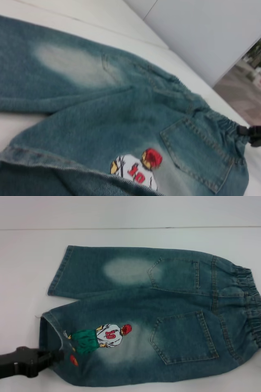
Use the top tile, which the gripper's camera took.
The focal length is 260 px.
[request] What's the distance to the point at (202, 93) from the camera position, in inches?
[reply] 30.5 inches
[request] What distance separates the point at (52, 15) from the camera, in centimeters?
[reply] 51.1 centimeters
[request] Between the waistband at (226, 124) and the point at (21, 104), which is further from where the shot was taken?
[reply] the waistband at (226, 124)
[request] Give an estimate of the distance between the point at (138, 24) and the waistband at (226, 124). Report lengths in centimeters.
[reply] 53.2 centimeters
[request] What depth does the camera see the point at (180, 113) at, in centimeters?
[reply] 49.1 centimeters
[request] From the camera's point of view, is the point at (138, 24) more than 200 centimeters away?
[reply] nope
